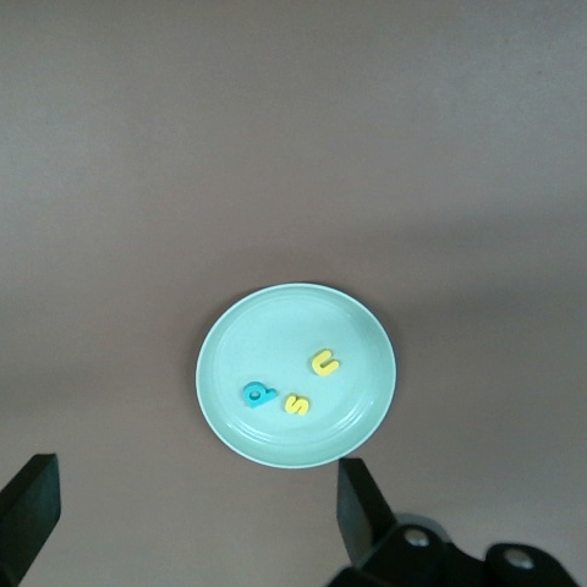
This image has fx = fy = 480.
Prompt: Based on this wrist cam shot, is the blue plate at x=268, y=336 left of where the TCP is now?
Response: no

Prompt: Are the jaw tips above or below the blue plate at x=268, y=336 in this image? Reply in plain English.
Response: In the image, the jaw tips are below the blue plate at x=268, y=336.

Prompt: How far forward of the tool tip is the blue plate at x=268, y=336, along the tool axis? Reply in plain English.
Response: Moving straight along its axis, the tool tip reaches the level of the blue plate at x=268, y=336 after 315 millimeters.

